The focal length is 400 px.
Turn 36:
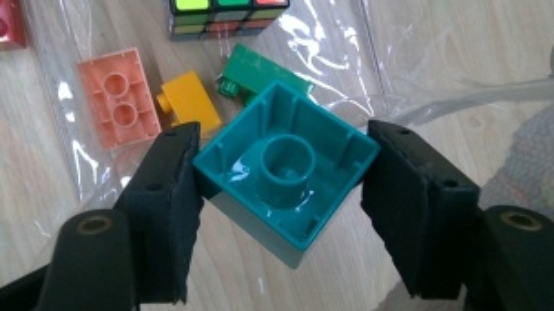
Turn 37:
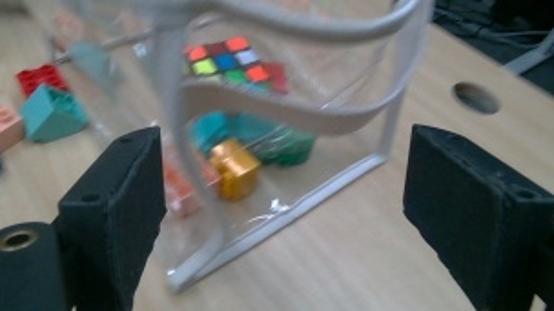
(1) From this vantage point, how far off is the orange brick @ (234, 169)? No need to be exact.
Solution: 11 inches
